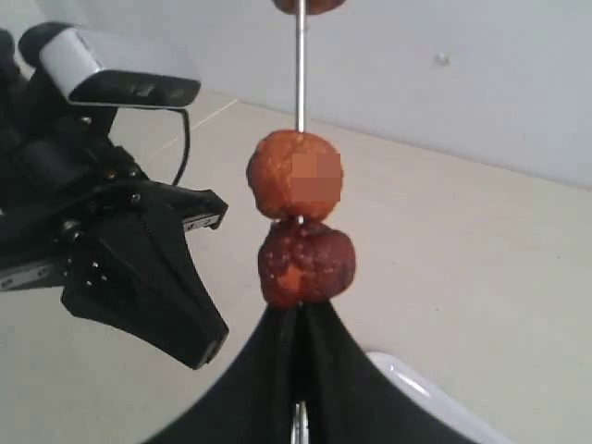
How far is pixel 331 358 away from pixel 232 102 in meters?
0.868

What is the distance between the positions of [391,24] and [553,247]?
29.3 cm

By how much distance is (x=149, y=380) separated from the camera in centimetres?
44.3

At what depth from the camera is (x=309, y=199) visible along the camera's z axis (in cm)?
10.7

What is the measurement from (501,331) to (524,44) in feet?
0.858

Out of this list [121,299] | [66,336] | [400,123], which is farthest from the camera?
[400,123]

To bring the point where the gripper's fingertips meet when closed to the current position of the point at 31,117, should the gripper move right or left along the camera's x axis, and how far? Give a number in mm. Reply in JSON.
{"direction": "left", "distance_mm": 117}

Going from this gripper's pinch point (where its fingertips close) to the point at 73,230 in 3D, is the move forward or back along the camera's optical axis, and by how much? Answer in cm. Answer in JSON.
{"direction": "forward", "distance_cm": 7.6}

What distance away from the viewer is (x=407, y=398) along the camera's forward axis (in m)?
0.074

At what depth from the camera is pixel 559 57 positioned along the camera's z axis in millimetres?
409

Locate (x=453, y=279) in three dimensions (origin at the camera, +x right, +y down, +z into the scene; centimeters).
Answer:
(14.6, 6.9, 42.0)

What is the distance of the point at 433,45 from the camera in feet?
1.645

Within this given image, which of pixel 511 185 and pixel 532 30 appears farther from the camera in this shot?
pixel 511 185

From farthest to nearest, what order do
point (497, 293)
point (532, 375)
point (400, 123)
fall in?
point (400, 123)
point (497, 293)
point (532, 375)

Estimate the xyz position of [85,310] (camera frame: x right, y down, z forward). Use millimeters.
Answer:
(-94, 47, 206)

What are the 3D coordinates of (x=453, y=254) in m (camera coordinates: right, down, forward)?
(0.154, 0.048, 0.442)

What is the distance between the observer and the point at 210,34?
828 mm

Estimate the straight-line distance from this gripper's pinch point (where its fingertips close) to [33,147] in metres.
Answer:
0.153

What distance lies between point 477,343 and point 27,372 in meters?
0.468

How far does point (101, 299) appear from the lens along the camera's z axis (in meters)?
0.199

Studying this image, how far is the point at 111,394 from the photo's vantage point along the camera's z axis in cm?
44.5

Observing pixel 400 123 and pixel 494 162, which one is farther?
pixel 400 123

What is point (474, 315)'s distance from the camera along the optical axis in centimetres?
38.6

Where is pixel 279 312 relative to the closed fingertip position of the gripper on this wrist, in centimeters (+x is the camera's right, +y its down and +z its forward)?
(-0.5, -0.9, -1.5)

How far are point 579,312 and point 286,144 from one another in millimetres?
351

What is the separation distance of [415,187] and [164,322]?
0.407 metres

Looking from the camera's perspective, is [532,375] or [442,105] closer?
[532,375]
